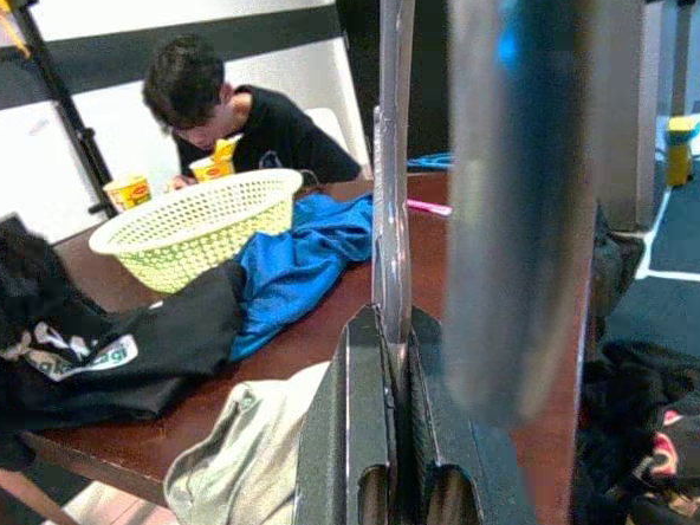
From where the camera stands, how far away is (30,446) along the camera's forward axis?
0.44 metres

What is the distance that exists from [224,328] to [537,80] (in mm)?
433

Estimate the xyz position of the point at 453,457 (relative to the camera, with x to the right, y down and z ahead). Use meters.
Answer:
(0.014, 0.027, 0.066)

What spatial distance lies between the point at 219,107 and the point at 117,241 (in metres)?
0.53

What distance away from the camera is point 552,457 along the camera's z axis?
311 mm

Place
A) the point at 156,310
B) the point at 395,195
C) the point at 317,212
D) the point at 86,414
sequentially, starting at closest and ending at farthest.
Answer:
the point at 395,195 < the point at 86,414 < the point at 156,310 < the point at 317,212

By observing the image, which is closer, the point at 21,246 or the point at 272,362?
the point at 21,246

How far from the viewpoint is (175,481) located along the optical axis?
1.136 ft

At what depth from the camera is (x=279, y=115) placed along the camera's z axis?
3.962 feet

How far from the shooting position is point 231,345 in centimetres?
45.9

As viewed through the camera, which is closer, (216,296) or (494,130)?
(494,130)

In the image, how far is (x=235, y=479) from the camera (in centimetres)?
31.7

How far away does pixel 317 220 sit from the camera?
2.301 feet

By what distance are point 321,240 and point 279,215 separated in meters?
0.09

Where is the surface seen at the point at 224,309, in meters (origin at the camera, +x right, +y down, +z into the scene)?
(-0.126, 0.046, 0.477)

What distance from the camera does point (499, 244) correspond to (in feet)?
0.25

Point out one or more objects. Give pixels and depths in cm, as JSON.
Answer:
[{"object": "person", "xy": [222, 111], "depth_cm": 112.7}]

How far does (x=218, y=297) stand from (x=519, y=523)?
454 mm
